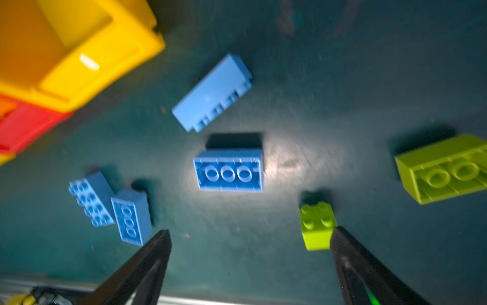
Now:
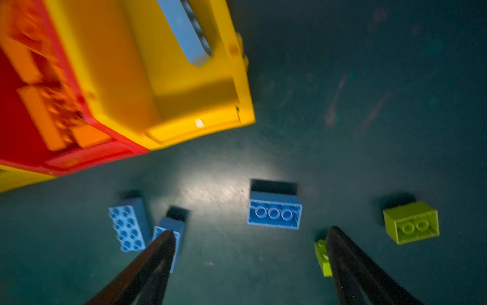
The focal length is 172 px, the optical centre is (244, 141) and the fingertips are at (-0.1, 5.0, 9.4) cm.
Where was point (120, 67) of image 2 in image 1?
out of view
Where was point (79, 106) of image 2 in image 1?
out of view
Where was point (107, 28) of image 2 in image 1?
out of view
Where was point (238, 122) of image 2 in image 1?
[138, 52]
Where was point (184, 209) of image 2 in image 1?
[143, 179]
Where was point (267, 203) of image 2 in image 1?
[216, 162]
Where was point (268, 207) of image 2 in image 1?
[219, 167]
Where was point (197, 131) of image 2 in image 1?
[99, 77]
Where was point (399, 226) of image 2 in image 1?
[421, 175]
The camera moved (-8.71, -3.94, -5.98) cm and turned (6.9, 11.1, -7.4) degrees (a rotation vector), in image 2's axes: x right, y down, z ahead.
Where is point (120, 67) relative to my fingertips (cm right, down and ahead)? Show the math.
Match in image 1: out of view, so can't triangulate
Depth by eye: about 15.6 cm
Right of the camera: about -11.3 cm
Down from the camera: about -6.3 cm
From the fingertips = (right, down, depth) - fingertips = (-11.3, -6.3, 15.6) - (-0.1, 5.0, 9.4) = (-11.2, -11.3, 6.2) cm
Would the fingertips close on that exact spot? no
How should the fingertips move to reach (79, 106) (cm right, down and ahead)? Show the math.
Match in image 1: out of view, so can't triangulate
Depth by eye: about 13.1 cm
Right of the camera: about -12.6 cm
Down from the camera: about -2.5 cm
From the fingertips = (right, down, depth) - fingertips = (-12.6, -2.5, 13.1) - (-0.1, 5.0, 9.4) = (-12.5, -7.5, 3.7) cm
Would the fingertips close on that exact spot? no
